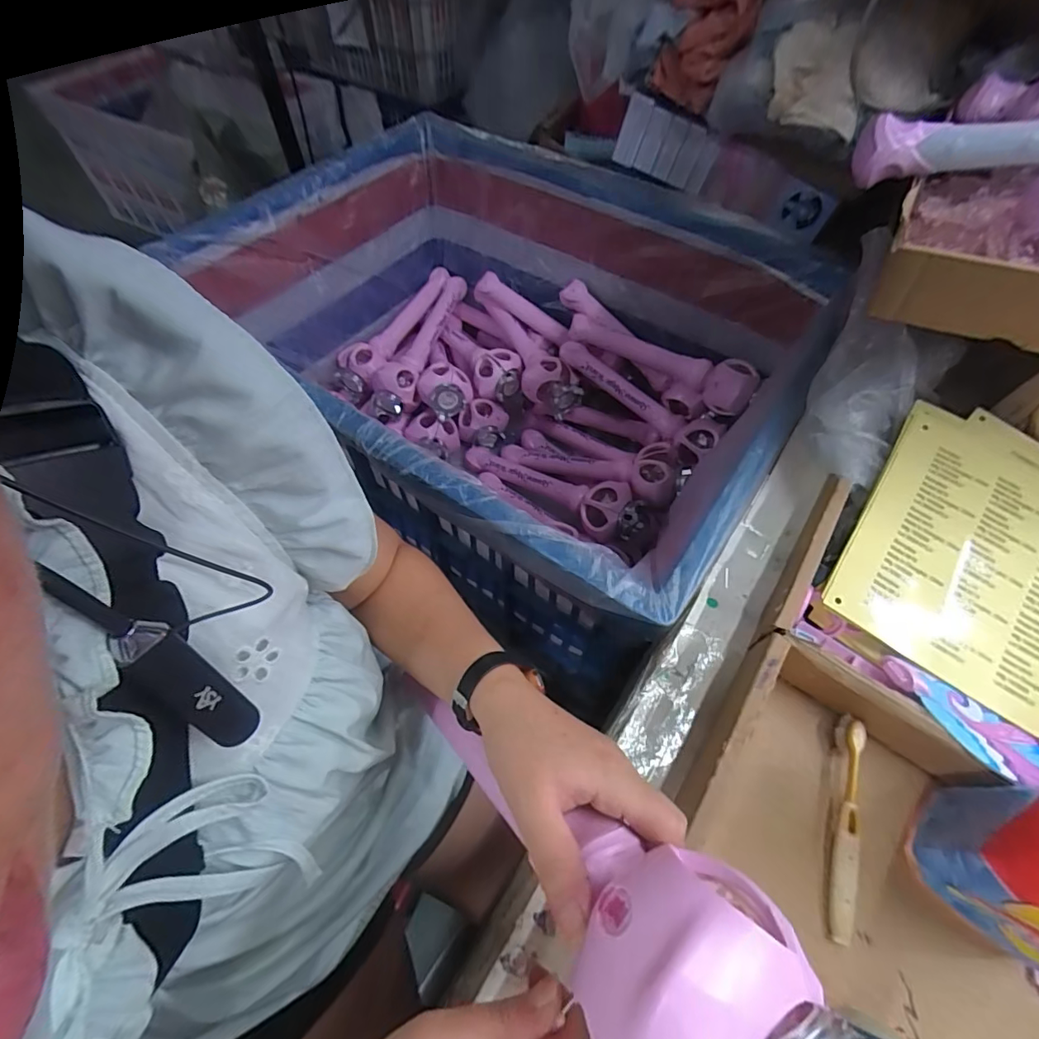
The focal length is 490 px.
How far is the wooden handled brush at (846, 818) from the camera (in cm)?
33.5
